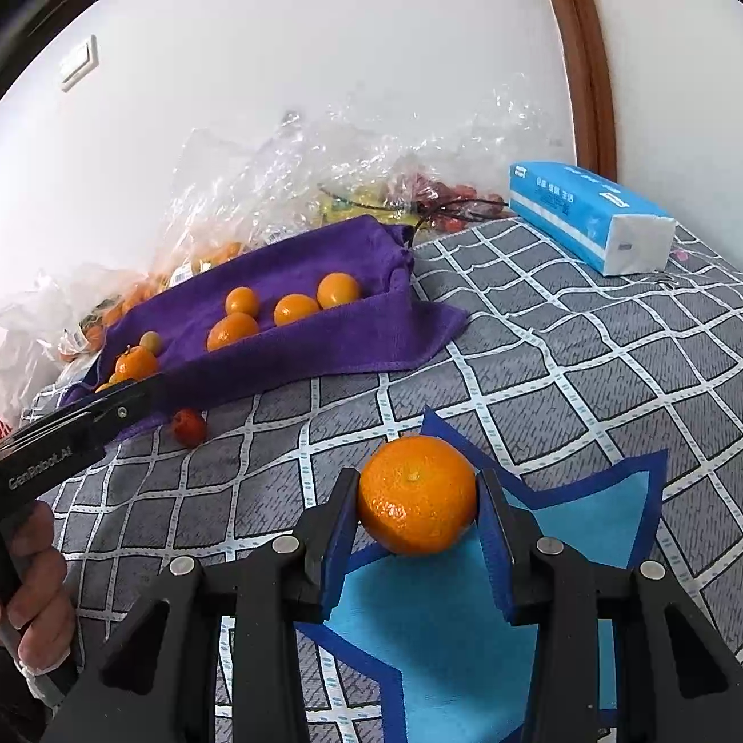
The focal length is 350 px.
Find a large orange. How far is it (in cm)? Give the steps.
Pixel: (418, 494)
Edge pixels: (358, 494), (476, 494)
Span in pixels = 476 - 358 = 118 px
Physical span ≈ 3.7 cm
Depth = focal length * physical span / span in pixels = 350 * 3.7 / 118 = 11.0 cm
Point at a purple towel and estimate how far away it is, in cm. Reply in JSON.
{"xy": [387, 331], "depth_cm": 19.8}
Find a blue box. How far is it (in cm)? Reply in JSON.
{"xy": [596, 218], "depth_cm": 21.7}
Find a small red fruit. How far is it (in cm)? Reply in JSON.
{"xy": [190, 429], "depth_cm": 18.5}
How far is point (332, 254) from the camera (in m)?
0.344
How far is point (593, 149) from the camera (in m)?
0.429
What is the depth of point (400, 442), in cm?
11.7
